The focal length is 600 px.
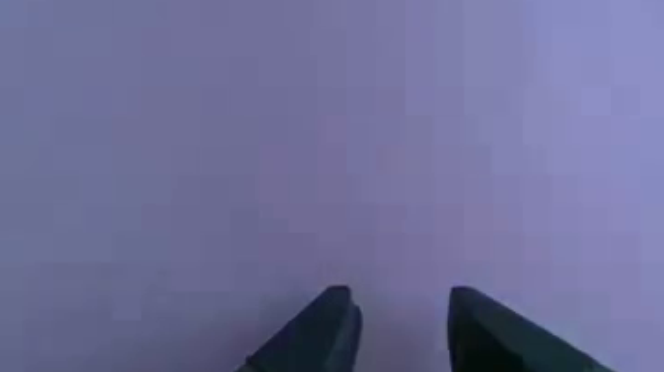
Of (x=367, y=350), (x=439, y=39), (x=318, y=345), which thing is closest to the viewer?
(x=318, y=345)

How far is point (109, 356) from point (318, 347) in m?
0.033

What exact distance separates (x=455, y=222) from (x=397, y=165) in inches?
0.68

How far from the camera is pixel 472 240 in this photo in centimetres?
12.4

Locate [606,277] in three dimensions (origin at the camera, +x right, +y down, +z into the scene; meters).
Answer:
(0.061, 0.021, 0.130)

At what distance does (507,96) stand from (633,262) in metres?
0.049

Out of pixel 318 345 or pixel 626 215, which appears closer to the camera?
pixel 318 345

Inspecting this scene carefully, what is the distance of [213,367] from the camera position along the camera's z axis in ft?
0.306

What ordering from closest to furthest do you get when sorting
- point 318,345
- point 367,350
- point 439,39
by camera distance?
point 318,345, point 367,350, point 439,39

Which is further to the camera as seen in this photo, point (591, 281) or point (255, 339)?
point (591, 281)

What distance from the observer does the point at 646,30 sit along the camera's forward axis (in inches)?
6.23

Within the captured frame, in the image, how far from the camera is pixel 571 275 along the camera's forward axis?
0.414 feet

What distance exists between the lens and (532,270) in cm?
12.4

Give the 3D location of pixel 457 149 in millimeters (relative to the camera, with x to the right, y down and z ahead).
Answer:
(28, -8, 129)

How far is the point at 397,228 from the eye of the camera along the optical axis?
0.395ft

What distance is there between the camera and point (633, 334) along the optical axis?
12.9 centimetres

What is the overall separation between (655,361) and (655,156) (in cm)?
5.1

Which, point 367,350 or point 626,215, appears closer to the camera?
point 367,350

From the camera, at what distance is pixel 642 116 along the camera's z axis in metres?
0.148

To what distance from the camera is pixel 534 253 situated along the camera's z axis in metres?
0.126

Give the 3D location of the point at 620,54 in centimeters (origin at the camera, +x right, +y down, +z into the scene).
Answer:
(7.5, -3.4, 15.2)

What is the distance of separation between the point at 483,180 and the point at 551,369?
63 millimetres

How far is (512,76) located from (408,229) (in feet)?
0.150
